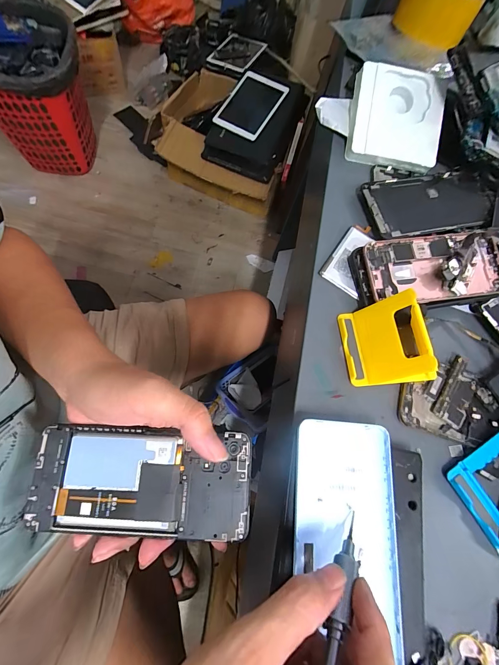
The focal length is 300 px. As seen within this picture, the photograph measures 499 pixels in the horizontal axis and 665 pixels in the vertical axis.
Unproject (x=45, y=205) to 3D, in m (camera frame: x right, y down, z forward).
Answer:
(-0.737, -0.459, 1.073)

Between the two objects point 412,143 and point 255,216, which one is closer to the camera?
point 412,143

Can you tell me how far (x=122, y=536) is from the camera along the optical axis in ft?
0.69

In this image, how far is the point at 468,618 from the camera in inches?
9.10

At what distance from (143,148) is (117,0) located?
0.52 m

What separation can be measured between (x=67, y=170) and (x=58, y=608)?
1.26 metres

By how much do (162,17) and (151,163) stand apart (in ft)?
2.01

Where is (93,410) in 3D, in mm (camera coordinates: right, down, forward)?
(-110, 55, 210)

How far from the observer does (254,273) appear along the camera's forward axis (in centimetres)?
111.2

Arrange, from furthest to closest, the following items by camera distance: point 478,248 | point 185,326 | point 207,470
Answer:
point 185,326, point 478,248, point 207,470

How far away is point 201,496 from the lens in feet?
0.70

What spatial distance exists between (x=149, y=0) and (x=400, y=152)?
4.896ft

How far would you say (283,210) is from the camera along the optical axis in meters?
1.07

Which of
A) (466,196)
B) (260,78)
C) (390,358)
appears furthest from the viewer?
(260,78)

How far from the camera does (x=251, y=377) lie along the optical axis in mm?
758

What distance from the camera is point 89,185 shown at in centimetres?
113.3

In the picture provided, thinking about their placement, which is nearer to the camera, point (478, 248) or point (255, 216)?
point (478, 248)

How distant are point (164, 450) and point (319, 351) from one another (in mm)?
159

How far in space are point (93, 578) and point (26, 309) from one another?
37.0 centimetres

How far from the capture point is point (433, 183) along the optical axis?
33.4 cm

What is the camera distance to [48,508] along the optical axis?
21.5 cm

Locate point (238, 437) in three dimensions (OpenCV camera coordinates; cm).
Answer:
(-0.8, 7.9, 22.3)

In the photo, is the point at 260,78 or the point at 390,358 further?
the point at 260,78
